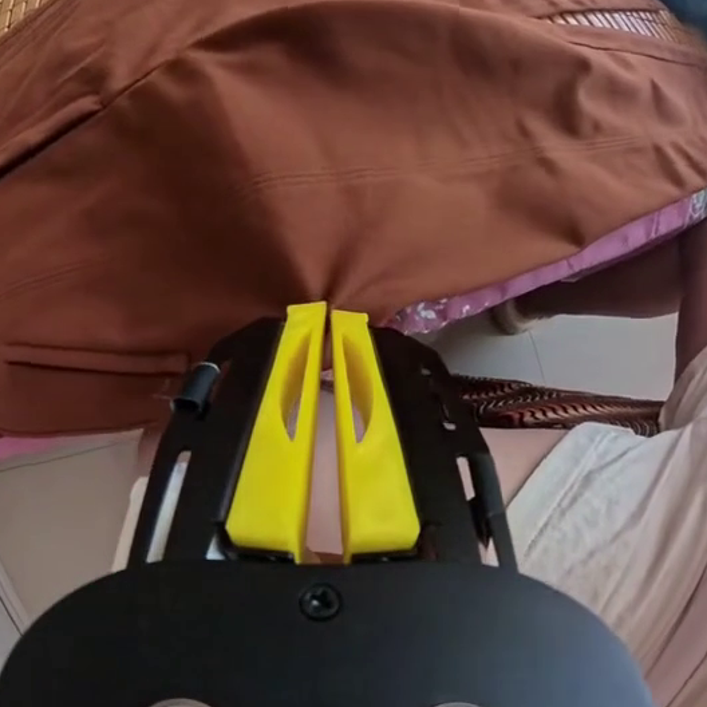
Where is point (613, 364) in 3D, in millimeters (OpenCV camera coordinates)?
(776, 54, 978)

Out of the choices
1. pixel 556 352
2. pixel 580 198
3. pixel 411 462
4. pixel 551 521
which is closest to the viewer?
pixel 411 462

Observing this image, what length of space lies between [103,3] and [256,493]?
18.96 inches

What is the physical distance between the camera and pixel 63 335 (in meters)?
0.24

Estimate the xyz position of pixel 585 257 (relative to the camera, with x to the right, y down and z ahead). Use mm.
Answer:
(250, -95, 352)

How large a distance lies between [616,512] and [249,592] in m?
0.26

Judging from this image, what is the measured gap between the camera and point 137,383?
10.22 inches

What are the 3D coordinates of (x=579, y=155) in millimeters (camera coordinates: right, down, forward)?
(228, -187, 301)

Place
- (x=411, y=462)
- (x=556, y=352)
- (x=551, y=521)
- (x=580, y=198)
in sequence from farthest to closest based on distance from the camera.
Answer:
1. (x=556, y=352)
2. (x=580, y=198)
3. (x=551, y=521)
4. (x=411, y=462)

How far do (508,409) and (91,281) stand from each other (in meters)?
0.46

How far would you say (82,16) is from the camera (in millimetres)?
220

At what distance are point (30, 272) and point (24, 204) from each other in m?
0.06

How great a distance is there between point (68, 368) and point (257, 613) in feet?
0.94

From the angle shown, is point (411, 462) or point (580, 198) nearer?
point (411, 462)

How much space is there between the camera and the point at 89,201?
0.776ft

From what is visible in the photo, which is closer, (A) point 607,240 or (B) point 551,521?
(B) point 551,521

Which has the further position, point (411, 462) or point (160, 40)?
point (160, 40)

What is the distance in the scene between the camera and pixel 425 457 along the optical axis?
0.08 meters

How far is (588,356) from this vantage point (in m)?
0.96

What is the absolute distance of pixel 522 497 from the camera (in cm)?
22.9

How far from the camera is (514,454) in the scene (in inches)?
10.46

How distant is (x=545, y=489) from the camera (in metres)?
0.23

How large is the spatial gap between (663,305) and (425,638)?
2.438 feet
